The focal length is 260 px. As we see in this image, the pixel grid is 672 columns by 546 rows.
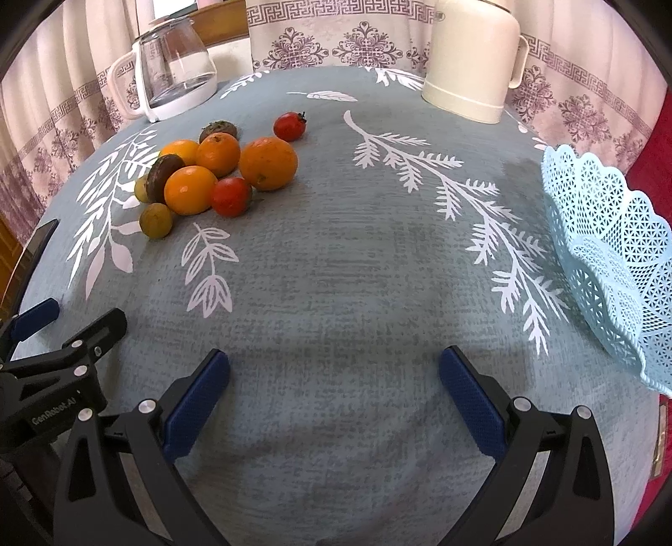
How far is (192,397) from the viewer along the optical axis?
73mm

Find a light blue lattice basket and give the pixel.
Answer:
(609, 261)

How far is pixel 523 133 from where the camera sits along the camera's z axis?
247 millimetres

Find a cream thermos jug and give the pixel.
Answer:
(470,59)

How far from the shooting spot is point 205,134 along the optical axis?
0.206 metres

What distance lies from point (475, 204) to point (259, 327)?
0.536 ft

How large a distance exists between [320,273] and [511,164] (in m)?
0.229

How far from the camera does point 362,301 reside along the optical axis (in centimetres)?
12.4

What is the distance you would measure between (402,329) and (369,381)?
1.12 inches

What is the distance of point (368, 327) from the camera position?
0.116 metres

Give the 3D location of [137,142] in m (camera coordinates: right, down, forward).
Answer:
(-0.297, -0.205, 0.268)

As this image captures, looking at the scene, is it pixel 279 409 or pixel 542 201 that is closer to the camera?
pixel 279 409

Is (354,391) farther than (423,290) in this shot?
No

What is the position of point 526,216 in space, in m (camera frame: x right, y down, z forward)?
(0.151, -0.048, 0.157)

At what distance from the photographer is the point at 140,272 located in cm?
13.9

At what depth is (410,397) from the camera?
97 mm

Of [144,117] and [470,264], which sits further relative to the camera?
[144,117]

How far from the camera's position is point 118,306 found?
0.125m

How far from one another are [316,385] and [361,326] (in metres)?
0.034
